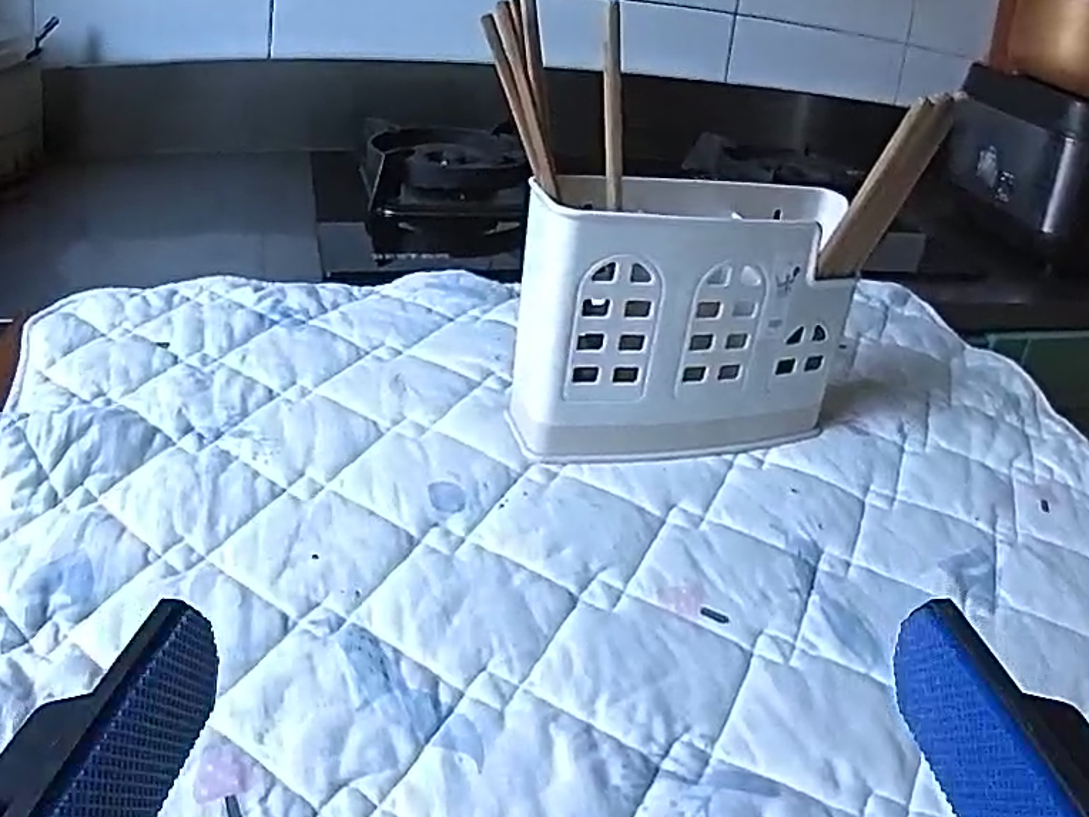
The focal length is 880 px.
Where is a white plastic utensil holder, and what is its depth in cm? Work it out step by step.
Pixel: (683, 325)
Endpoints: (676, 455), (690, 180)
Size in the image = √((690 − 676)² + (455 − 180)²) = 275 px
True size ≈ 15.8 cm
Distance from the camera = focal length × true size / size in the image = 880 × 15.8 / 275 = 50.6 cm
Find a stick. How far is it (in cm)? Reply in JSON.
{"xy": [904, 158], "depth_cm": 40.7}
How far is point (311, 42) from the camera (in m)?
1.08
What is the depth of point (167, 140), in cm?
104.7
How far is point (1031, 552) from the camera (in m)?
0.44
